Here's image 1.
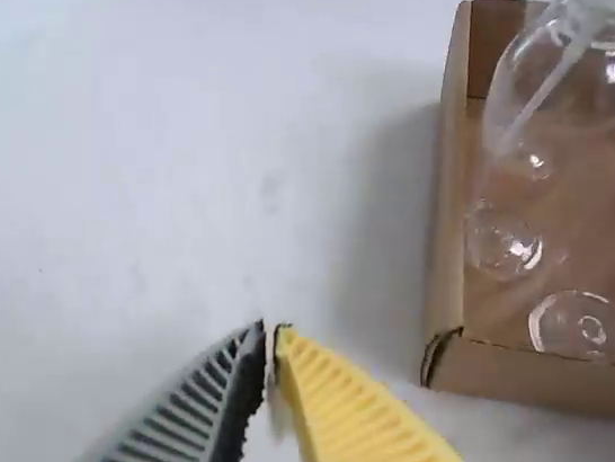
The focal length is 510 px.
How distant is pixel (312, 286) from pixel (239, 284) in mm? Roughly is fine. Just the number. 30
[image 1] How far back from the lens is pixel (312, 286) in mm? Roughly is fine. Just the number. 203
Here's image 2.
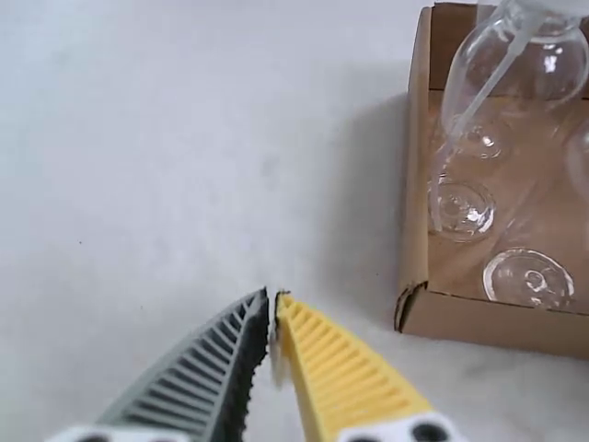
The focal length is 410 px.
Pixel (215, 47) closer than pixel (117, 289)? nope
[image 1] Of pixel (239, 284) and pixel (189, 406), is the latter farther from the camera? nope
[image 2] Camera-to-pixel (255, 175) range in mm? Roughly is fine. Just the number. 227
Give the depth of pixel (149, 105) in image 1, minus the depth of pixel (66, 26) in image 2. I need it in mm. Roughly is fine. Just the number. -52
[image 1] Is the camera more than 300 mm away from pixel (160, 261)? nope
